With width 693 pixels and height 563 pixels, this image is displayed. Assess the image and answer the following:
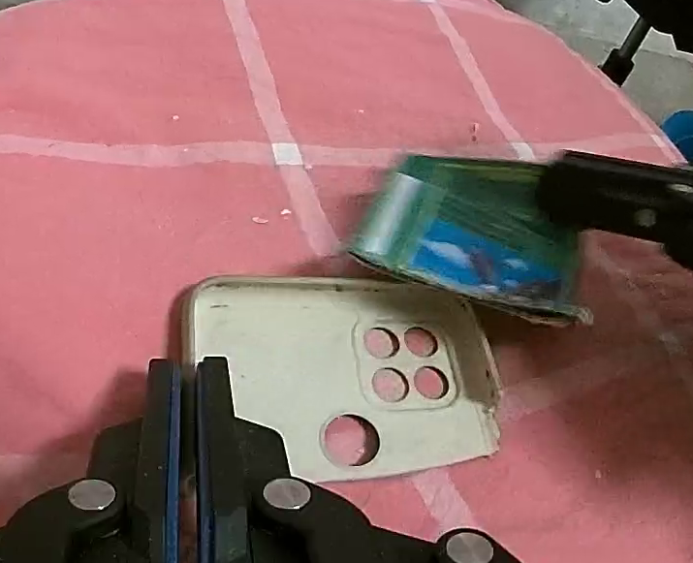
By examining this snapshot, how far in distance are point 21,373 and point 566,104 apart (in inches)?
10.02

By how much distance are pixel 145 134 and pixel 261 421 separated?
0.10 meters

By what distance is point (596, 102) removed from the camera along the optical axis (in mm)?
278

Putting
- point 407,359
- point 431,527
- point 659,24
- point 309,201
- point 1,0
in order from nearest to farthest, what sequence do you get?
point 431,527
point 407,359
point 309,201
point 659,24
point 1,0

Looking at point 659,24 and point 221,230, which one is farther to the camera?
point 659,24

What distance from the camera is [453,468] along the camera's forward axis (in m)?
0.13

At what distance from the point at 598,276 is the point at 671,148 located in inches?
5.44

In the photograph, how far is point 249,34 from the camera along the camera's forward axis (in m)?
0.21

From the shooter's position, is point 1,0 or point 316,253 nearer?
point 316,253

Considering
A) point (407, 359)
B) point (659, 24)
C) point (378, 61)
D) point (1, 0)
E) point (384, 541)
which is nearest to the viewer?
point (384, 541)

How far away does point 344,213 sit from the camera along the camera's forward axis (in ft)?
0.59

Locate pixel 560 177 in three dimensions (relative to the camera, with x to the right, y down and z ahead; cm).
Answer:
(5.9, -2.6, 15.2)

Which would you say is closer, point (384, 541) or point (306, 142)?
point (384, 541)

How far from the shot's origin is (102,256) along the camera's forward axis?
0.14 metres

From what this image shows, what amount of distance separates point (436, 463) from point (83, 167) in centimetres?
12.2

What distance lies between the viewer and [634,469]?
14.5cm

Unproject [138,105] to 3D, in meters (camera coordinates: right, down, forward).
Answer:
(-0.065, -0.057, 0.176)

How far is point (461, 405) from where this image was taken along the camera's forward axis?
143 millimetres

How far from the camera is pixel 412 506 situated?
12.4 centimetres

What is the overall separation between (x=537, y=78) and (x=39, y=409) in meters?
0.26

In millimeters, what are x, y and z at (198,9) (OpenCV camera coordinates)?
(-55, -108, 214)

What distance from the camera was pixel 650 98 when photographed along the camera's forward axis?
1.43m

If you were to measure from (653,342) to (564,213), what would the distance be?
6.5 centimetres
